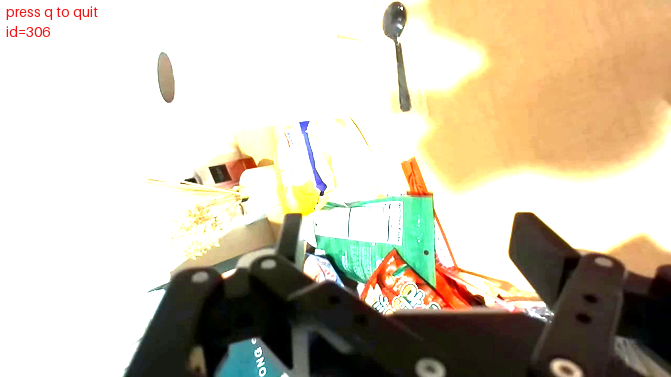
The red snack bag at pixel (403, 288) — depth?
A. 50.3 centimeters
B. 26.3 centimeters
A. 50.3 centimeters
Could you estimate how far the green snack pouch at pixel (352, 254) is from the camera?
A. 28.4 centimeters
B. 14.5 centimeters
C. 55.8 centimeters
C. 55.8 centimeters
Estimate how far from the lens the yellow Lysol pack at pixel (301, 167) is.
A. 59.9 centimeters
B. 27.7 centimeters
A. 59.9 centimeters
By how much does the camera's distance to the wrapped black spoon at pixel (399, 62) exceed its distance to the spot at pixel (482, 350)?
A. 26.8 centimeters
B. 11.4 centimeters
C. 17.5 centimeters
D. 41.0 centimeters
D. 41.0 centimeters
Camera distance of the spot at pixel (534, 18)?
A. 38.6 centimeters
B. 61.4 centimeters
A. 38.6 centimeters
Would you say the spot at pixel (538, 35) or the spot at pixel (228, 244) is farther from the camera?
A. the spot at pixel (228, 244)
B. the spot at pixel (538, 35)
A. the spot at pixel (228, 244)
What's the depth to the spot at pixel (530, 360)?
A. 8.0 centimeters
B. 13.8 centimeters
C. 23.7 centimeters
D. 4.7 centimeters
A. 8.0 centimeters
